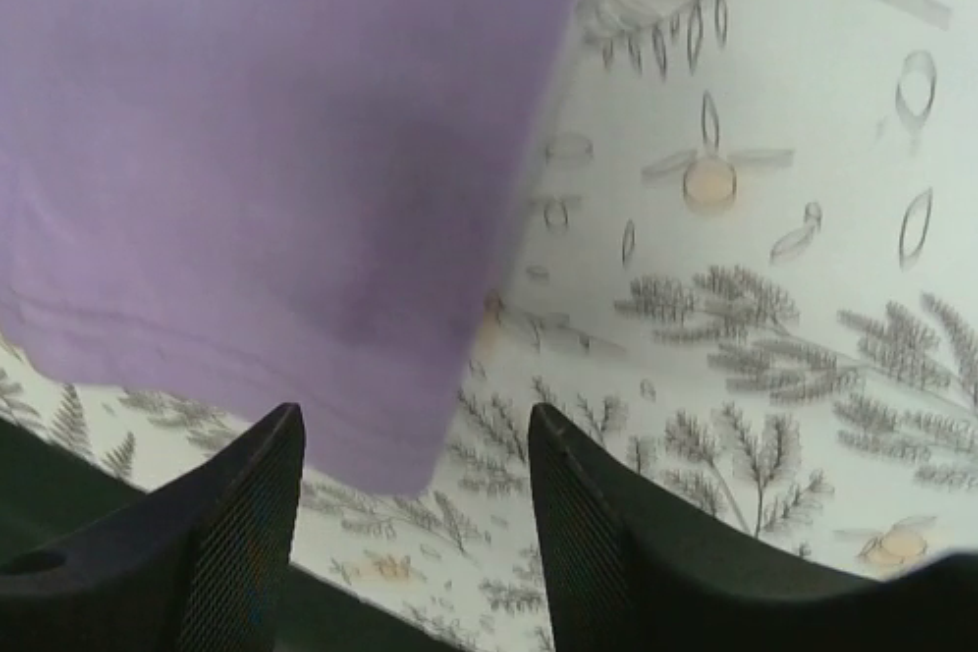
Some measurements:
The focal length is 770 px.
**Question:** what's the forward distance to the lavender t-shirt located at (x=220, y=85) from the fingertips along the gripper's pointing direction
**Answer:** 5.3cm.

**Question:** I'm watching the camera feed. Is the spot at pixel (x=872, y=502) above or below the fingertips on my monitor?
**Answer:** Below.

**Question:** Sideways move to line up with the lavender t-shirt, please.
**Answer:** 3.9cm to the left.

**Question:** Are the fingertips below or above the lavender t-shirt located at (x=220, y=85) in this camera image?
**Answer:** Below.

